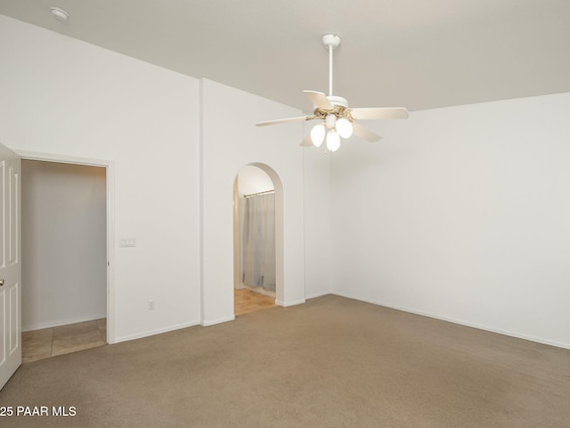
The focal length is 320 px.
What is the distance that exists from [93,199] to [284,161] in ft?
9.24

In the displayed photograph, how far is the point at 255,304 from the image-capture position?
5267mm

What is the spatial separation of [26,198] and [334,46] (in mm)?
4224

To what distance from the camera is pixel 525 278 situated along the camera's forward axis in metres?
3.67

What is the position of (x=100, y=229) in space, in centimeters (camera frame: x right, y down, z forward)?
(-263, 22, 473)

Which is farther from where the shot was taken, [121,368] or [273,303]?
[273,303]

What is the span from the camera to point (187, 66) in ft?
12.5

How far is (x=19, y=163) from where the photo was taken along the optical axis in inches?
123

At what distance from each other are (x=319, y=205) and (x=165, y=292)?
2.95m

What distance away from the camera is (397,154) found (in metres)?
4.87

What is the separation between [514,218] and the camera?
148 inches

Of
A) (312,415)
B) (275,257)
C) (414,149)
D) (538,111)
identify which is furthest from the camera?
(275,257)

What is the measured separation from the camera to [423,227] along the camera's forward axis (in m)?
4.56

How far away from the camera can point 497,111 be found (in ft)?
12.8

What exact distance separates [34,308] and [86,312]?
58cm

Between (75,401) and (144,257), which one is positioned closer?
(75,401)

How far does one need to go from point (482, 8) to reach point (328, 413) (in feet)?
10.5

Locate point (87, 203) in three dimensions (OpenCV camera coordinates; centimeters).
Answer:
(-278, -14, 467)

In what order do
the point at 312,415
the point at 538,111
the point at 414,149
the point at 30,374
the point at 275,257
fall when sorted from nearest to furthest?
the point at 312,415 < the point at 30,374 < the point at 538,111 < the point at 414,149 < the point at 275,257

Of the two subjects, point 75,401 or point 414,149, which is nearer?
point 75,401

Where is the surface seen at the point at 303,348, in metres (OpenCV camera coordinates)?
(0.21, 1.43, 3.42)

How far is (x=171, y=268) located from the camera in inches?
157

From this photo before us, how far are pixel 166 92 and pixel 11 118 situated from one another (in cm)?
152
